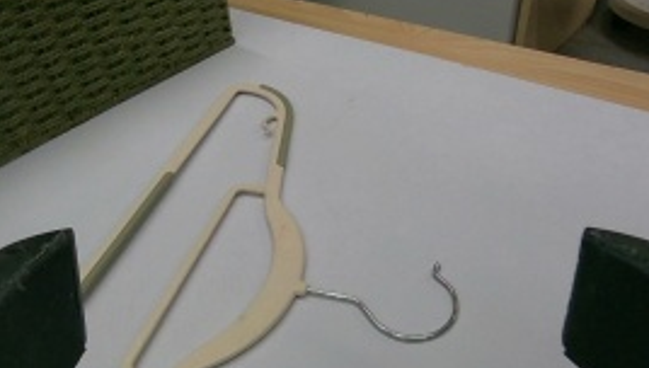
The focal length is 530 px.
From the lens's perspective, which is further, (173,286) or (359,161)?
(359,161)

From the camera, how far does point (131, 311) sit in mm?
278

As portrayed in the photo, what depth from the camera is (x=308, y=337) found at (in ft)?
0.852

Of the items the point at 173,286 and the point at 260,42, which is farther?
the point at 260,42

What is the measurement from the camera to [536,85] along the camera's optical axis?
43.1 centimetres

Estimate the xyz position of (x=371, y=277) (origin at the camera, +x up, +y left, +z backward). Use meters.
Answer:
(-0.051, -0.025, -0.289)

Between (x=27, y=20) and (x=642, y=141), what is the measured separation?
0.439 meters

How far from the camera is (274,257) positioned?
29.7 cm

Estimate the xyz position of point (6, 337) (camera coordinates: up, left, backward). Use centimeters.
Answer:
(-2.0, 4.2, -6.5)

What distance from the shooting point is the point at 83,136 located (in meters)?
0.423

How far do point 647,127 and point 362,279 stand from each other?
234 millimetres

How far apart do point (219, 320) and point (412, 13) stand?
5.029 ft

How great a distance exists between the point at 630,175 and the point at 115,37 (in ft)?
1.295

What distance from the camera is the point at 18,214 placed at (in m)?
0.349

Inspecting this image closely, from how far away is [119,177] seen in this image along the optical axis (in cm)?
37.6

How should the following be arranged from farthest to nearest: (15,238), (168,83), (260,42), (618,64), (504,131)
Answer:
(618,64)
(260,42)
(168,83)
(504,131)
(15,238)

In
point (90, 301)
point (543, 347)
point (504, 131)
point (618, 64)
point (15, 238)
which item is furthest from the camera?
point (618, 64)

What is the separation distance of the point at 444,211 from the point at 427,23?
1418 mm

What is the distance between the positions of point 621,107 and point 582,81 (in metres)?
0.078

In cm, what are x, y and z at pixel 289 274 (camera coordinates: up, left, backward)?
(-5.0, 2.0, -28.6)

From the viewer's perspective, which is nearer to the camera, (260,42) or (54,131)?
(54,131)

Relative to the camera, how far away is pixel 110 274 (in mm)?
299

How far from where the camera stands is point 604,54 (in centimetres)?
169.8
